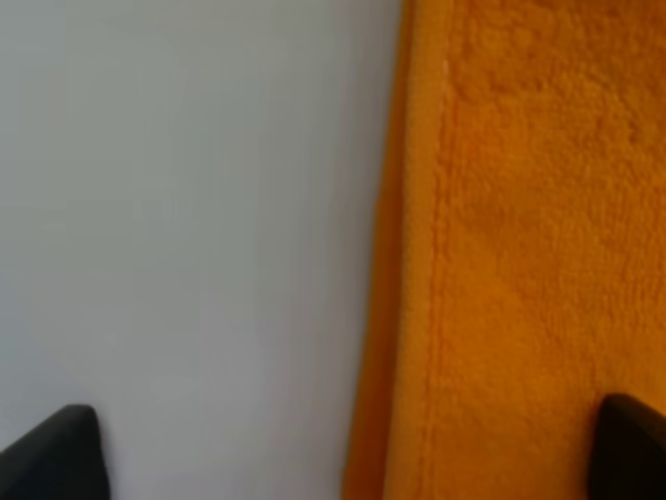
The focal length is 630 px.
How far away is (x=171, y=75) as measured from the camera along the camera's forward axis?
0.104 m

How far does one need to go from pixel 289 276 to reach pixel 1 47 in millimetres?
60

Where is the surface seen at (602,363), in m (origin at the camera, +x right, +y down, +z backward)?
(0.050, 0.021, -0.119)

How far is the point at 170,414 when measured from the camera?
0.422 feet

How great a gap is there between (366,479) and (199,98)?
0.079m

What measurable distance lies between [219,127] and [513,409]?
2.91 inches

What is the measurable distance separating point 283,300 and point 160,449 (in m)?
0.042

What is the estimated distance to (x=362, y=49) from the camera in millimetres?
103

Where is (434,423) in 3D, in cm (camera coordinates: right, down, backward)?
(1.8, 3.1, -11.6)

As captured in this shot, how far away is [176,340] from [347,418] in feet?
0.124

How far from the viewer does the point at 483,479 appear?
0.121m

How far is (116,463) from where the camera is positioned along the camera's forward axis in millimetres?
131

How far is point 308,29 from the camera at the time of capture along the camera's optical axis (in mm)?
102

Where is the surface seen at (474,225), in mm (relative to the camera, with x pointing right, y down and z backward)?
(24, -4, -109)

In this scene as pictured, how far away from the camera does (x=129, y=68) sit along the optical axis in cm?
10.4

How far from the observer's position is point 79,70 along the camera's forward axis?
4.09 inches

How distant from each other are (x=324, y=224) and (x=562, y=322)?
4.7 cm

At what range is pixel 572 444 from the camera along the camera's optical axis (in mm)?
122
